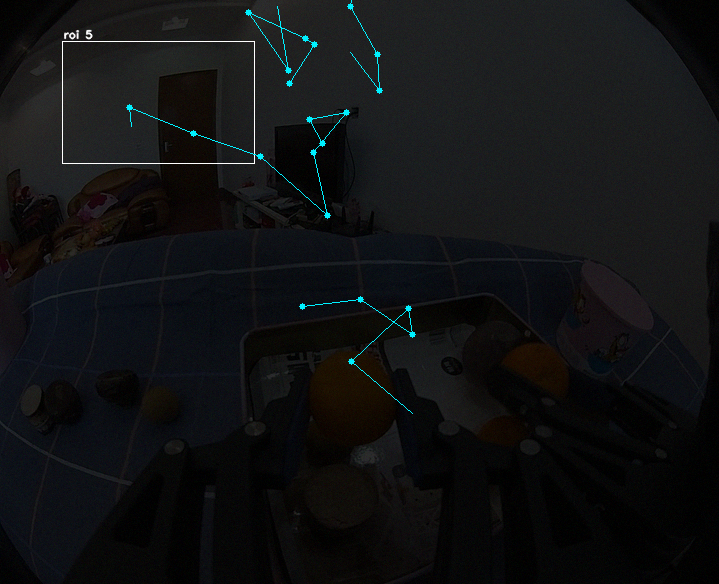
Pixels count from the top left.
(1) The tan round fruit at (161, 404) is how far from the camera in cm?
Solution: About 13.7 cm.
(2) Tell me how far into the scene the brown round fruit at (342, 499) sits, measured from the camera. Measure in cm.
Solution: About 9.7 cm.
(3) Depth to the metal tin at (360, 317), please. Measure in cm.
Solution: About 18.5 cm.
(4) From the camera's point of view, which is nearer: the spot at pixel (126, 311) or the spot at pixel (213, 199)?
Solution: The spot at pixel (126, 311).
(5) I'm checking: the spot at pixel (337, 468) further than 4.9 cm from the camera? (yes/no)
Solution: Yes.
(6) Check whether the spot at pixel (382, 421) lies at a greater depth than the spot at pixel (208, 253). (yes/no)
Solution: No.
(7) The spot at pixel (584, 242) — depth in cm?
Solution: About 64.9 cm.
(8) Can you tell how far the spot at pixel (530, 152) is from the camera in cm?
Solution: About 69.0 cm.
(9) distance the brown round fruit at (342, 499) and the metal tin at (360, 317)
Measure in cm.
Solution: About 11.6 cm.
